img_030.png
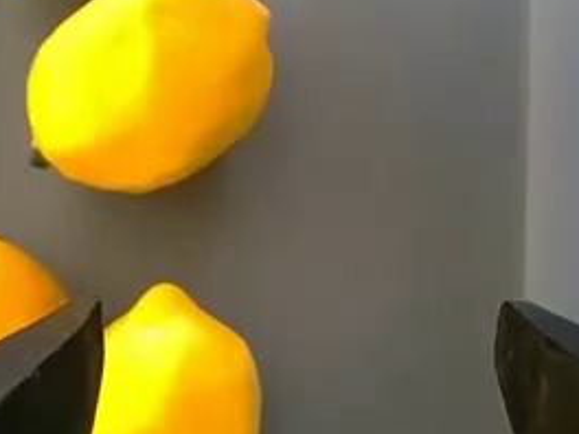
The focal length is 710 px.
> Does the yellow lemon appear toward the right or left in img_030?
left
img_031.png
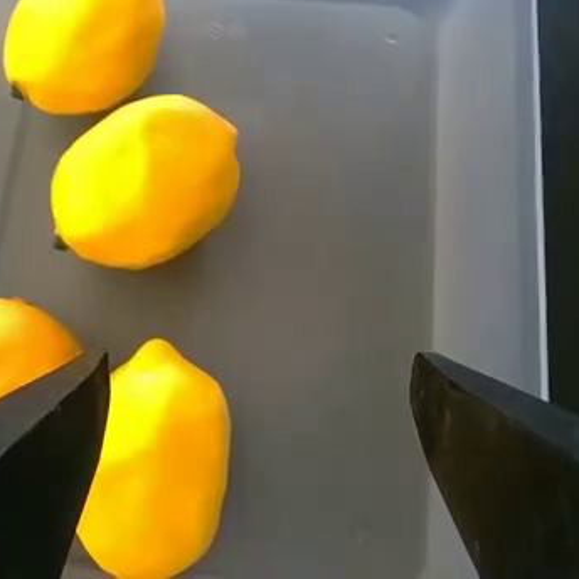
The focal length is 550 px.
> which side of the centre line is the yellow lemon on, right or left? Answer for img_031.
left
